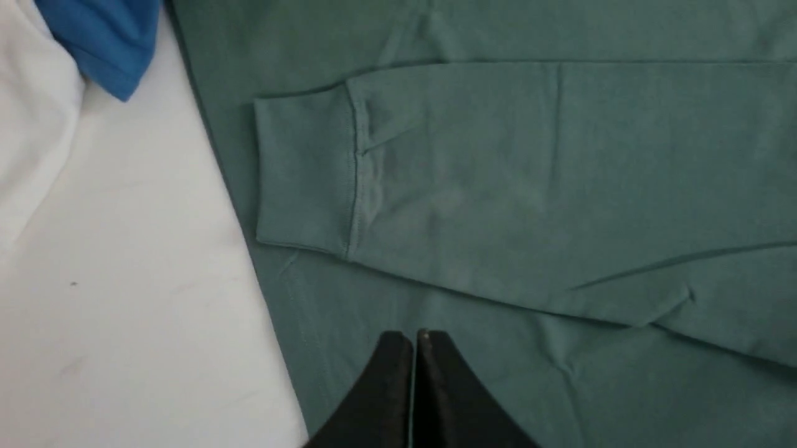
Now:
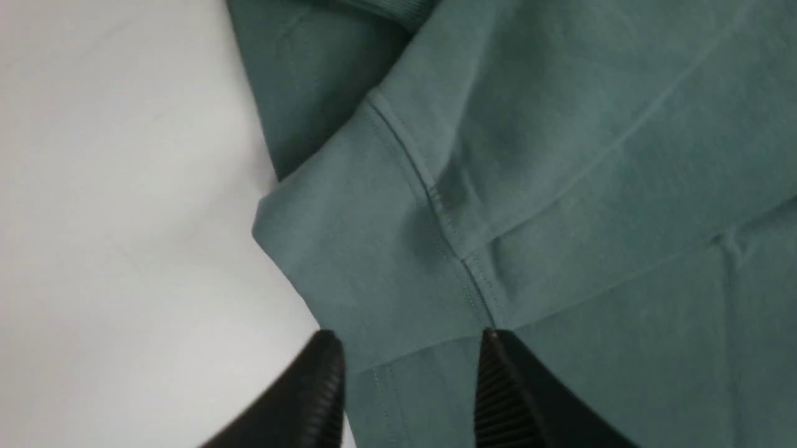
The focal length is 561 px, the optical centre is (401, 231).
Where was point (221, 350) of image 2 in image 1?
out of view
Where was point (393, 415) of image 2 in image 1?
out of view
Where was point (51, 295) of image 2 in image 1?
out of view
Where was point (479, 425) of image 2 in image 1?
on the gripper
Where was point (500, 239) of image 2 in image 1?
out of view
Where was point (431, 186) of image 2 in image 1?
out of view
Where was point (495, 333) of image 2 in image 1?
on the gripper
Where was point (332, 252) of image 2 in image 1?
out of view
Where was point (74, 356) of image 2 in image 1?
out of view
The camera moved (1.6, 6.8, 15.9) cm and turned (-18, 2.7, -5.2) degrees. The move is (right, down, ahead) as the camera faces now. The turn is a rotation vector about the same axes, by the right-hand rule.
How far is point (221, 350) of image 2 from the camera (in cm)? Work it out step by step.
In image 1: out of view, so can't triangulate
Depth ≈ 21.5 cm
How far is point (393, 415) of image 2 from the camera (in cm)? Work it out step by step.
In image 1: out of view, so can't triangulate
Depth ≈ 22.5 cm
